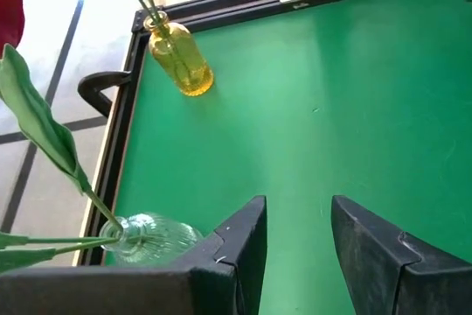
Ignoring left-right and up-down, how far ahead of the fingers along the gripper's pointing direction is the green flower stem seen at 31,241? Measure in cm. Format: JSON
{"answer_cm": 7.0}

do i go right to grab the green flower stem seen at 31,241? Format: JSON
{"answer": false}

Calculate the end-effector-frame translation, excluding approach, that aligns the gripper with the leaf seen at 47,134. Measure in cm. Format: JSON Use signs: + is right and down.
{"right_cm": -14.4, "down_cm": -1.3}

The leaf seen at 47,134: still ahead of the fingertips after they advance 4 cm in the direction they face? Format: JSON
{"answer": true}

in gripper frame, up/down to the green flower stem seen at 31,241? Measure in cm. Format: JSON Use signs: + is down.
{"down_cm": 6.7}

